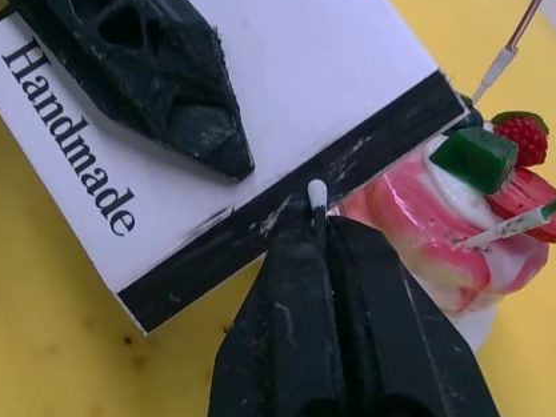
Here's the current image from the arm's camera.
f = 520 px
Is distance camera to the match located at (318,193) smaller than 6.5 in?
Yes

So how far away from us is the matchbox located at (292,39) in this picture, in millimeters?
Relative to the camera, the matchbox located at (292,39) sits at a depth of 112 mm.

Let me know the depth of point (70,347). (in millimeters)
Along the camera's viewing axis, point (70,347) is 169 mm out.

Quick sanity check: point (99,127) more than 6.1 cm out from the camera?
Yes

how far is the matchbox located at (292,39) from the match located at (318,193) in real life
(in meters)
Taking depth into account, the match located at (318,193) and the matchbox located at (292,39) are 0.035 m apart.

